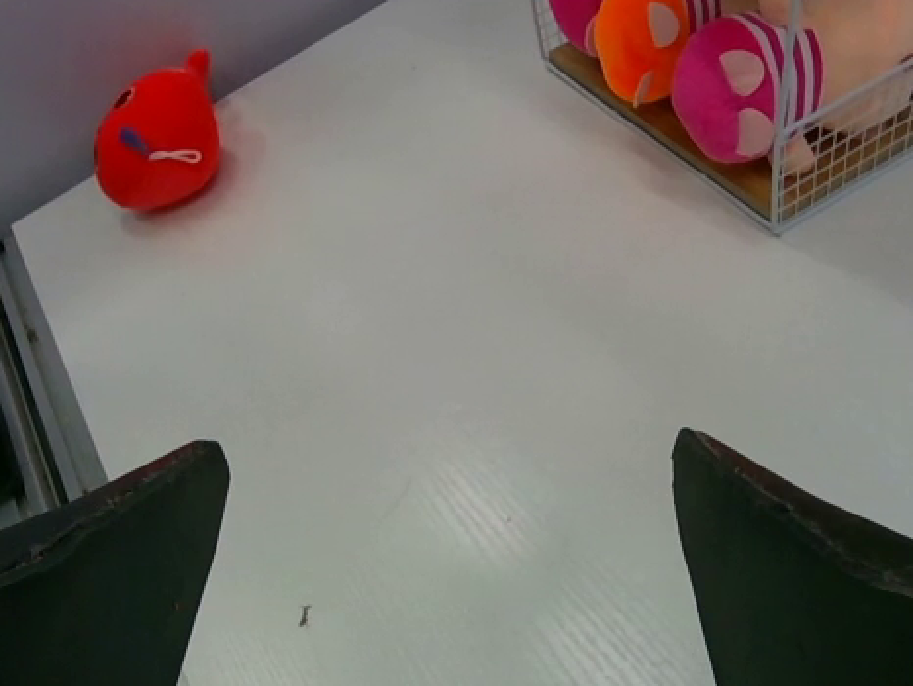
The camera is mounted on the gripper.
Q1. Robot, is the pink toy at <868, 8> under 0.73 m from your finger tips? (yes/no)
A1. yes

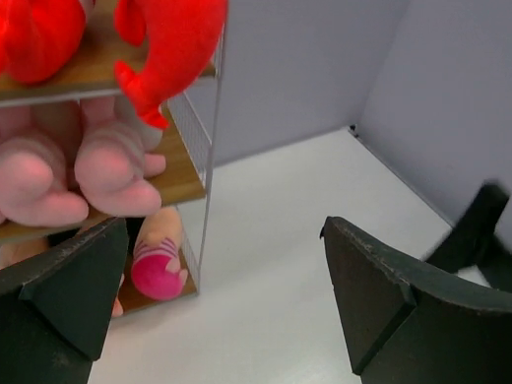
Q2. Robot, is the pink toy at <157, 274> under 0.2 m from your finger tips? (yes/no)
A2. no

